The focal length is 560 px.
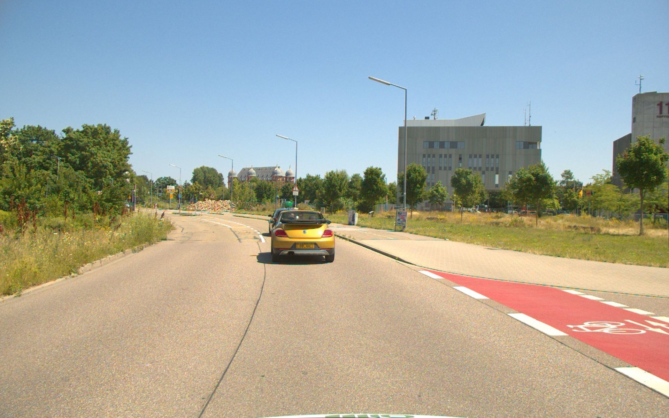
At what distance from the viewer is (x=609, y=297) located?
9.98 metres

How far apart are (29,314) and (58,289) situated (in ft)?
8.71

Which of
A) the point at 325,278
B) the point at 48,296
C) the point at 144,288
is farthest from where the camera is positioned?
the point at 325,278

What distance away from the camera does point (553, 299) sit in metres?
9.77

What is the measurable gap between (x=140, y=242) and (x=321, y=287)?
1194cm

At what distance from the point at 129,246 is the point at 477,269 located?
11.6 meters

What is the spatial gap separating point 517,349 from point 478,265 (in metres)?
8.99

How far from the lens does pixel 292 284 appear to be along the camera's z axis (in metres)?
11.5

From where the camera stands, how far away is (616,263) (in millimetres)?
15427

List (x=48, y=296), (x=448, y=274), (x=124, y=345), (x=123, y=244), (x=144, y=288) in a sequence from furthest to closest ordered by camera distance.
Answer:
(x=123, y=244), (x=448, y=274), (x=144, y=288), (x=48, y=296), (x=124, y=345)

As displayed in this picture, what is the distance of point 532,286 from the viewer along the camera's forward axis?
11.5 metres

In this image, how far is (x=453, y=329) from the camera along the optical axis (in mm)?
7355

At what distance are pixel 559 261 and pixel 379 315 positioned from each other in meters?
9.47

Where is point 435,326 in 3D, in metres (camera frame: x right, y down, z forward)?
(1.27, 1.54, 7.50)

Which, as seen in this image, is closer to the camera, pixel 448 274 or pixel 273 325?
pixel 273 325

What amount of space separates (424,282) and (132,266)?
25.8 feet

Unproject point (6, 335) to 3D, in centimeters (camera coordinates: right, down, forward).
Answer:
(-411, 152, 692)

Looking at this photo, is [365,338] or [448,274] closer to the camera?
[365,338]

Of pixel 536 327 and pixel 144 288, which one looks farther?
pixel 144 288

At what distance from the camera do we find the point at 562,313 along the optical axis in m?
8.52

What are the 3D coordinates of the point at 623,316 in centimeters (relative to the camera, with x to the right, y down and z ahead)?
(415, 155, 823)

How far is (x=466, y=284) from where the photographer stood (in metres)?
11.7

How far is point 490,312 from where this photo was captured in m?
8.53
